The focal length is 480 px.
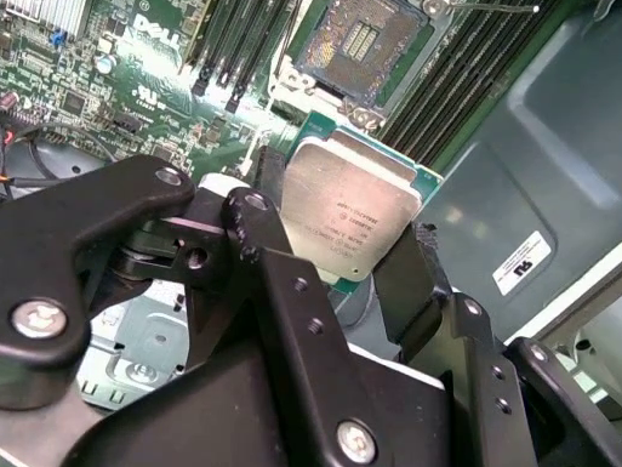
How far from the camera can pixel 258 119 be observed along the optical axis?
293mm

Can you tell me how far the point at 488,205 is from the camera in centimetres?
25.8

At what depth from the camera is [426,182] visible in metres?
0.146

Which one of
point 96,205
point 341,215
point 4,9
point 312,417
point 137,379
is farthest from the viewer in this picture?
point 137,379

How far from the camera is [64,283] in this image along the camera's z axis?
6.7cm

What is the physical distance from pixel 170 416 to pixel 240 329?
0.104ft

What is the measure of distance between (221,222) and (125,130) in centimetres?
21.8

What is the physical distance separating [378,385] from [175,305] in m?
0.205

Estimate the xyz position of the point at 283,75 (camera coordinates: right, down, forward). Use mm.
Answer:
(-16, -89, 272)

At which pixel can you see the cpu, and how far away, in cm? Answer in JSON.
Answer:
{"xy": [351, 218], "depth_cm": 14.8}

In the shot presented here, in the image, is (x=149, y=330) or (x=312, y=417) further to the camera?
(x=149, y=330)

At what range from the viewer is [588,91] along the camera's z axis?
0.752 feet

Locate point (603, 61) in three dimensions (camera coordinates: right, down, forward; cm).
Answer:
(14.0, -8.2, 22.9)

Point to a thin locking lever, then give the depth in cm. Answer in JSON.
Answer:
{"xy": [501, 5], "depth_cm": 25.3}

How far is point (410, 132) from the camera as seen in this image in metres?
0.295

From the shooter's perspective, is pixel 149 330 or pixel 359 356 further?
pixel 149 330

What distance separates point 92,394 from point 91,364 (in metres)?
0.030

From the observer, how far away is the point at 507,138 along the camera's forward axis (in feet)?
0.875

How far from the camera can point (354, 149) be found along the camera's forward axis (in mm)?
140
